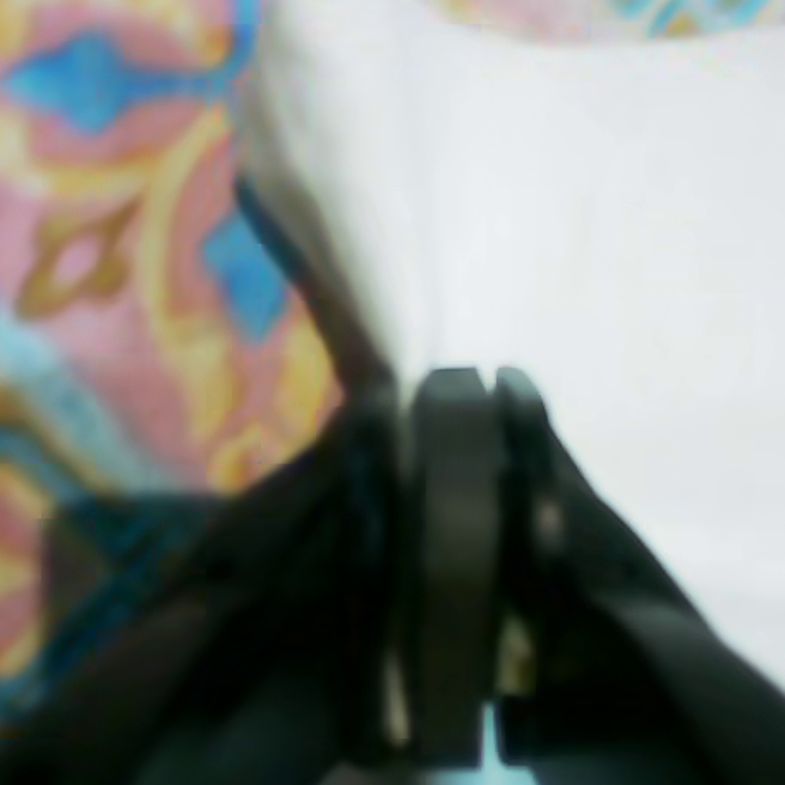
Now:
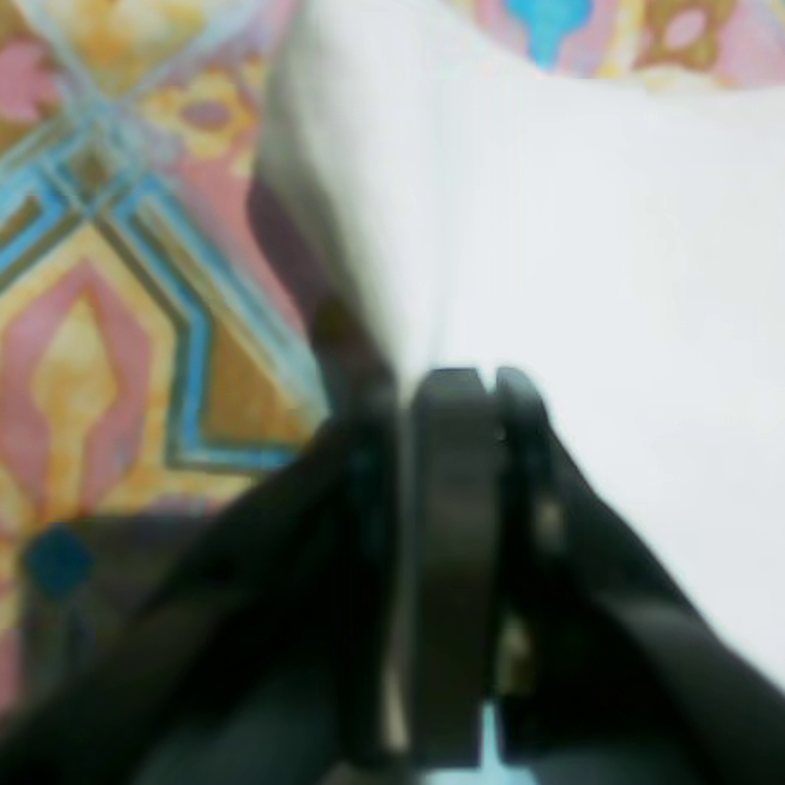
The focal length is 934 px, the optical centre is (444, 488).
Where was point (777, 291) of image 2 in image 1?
[502, 223]
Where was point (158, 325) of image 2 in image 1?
out of view
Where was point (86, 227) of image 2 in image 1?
out of view
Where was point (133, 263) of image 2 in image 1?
out of view
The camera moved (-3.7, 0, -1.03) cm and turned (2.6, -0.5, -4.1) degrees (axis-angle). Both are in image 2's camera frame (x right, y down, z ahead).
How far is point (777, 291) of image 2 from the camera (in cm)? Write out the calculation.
Same point in image 1: (502, 223)
Lens distortion: small
Corrected for the turn = (502, 223) rotated by (-2.6, 0.5, 4.1) degrees = (527, 273)
Shift in x = 527 - 777 = -250 px
Pixels from centre = 527 - 444 = 83 px
Depth = (focal length × move right - pixels from centre × move ahead) / shift = (934 × (-3.7) - 83 × (-1.03)) / (-250) = (-3455.8 - (-85.49)) / (-250) = -3370.31 / (-250) = 13.5 cm
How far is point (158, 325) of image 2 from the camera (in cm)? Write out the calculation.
Same point in image 1: out of view, so can't triangulate
Estimated depth ≈ 13.3 cm
